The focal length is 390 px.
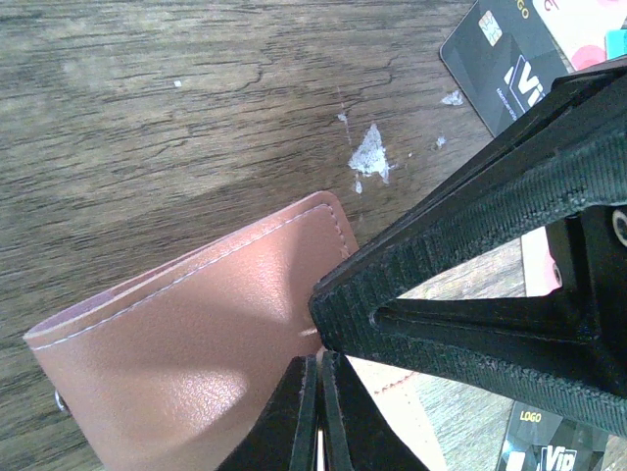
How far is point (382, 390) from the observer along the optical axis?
0.404ft

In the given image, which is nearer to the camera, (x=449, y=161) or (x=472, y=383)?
(x=472, y=383)

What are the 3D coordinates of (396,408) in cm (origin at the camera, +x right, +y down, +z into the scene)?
(2.8, 6.0, 13.5)

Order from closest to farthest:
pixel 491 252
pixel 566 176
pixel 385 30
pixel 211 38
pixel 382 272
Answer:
pixel 566 176
pixel 382 272
pixel 211 38
pixel 385 30
pixel 491 252

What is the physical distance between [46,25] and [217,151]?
1.75 inches

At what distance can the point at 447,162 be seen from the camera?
139 mm

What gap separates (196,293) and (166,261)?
0.018 metres

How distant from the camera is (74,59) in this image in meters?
0.086

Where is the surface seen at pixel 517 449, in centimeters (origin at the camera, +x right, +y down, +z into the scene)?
(8.9, 9.4, 16.8)

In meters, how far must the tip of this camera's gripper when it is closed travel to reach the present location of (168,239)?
0.052

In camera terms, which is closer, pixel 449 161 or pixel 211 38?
pixel 211 38

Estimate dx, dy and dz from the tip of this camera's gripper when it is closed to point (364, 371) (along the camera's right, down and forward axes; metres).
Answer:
(0.014, 0.006, 0.022)

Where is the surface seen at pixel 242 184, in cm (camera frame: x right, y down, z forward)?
(-2.1, -1.5, 10.5)

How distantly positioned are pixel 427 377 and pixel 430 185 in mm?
70

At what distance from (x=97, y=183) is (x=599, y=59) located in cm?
21.3

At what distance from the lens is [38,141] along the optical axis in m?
0.084

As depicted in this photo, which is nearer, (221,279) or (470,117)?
(221,279)

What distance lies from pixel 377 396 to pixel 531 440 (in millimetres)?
99

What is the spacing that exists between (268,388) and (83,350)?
1.64 inches

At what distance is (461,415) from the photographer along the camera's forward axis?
0.497 feet

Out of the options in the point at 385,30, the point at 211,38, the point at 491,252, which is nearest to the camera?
the point at 211,38

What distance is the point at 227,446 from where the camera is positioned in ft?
0.296

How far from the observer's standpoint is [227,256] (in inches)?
3.49

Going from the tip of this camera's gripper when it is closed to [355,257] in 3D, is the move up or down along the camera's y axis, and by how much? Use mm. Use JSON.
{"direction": "up", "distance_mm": 30}

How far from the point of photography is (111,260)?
9.2 centimetres

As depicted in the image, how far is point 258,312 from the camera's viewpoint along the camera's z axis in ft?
0.301

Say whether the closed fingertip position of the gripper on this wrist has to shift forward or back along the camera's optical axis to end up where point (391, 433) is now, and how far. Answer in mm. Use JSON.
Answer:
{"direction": "back", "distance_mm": 36}
